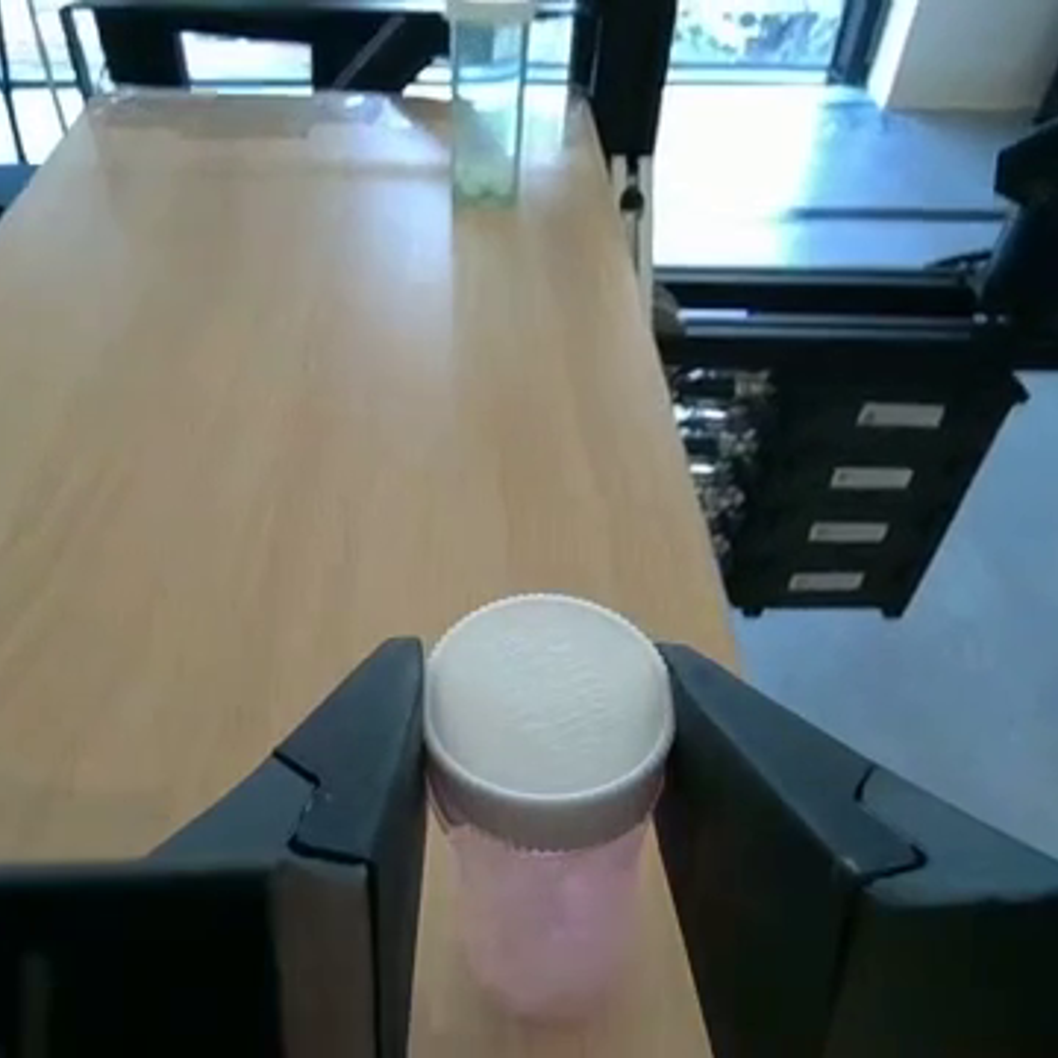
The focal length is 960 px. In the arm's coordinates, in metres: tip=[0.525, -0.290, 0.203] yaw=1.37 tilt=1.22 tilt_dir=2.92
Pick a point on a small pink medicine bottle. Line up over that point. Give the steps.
Small pink medicine bottle: at (536, 786)
Spot straight below the gripper: (549, 704)
Error right in the picture ≈ -0.004 m
Error up in the picture ≈ -0.017 m
Picture right, in the arm's axes = (cos(yaw), sin(yaw)) = (cos(1.37), sin(1.37)) = (0.199, 0.980)
Picture up, in the arm's axes = (-sin(yaw), cos(yaw)) = (-0.980, 0.199)
Move = error right × picture right + error up × picture up = -0.004 × (0.199, 0.980) + (-0.017) × (-0.980, 0.199) = (0.016, -0.007) m
Target = tip + move = (0.525, -0.290) + (0.016, -0.007) = (0.541, -0.297) m
Length of the move = √(0.016² + (-0.007)²) = 0.017 m
Lined up before moving (within 0.02 m)? 0.017 < 0.02, so yes
